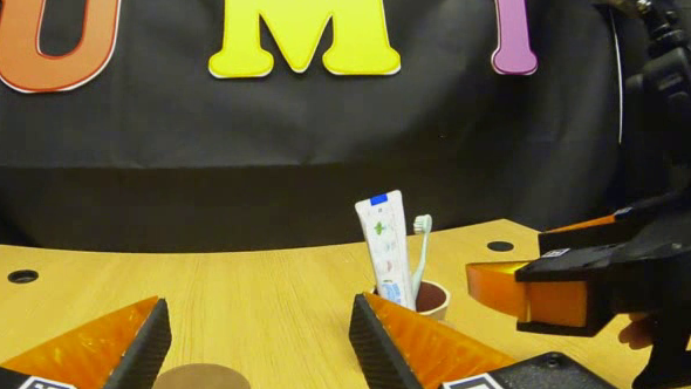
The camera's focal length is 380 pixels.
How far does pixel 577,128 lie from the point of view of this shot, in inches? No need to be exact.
31 in
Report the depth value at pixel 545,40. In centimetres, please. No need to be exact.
73 cm
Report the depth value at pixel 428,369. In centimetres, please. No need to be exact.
10 cm
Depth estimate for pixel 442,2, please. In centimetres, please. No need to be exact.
65 cm
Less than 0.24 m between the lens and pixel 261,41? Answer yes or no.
no
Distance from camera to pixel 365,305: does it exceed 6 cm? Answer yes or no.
yes
